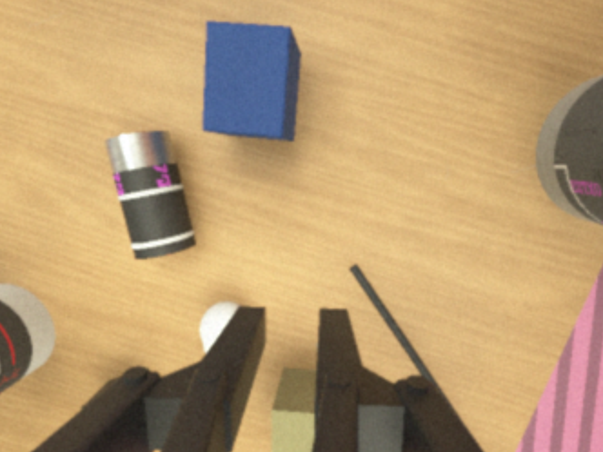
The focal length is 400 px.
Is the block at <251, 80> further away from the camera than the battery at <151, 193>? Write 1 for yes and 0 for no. 0
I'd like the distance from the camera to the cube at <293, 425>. The camera depth at the cube at <293, 425> is 6.3 in.
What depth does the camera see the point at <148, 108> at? The estimated depth of the point at <148, 108> from the camera is 7.0 in.
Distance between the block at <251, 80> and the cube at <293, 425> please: A string stretched from the block at <251, 80> to the cube at <293, 425> would measure 5.2 in.
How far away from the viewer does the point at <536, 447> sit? The point at <536, 447> lies at roughly 7.4 in from the camera.
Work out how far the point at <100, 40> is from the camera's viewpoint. The point at <100, 40> appears at a camera distance of 6.9 in.
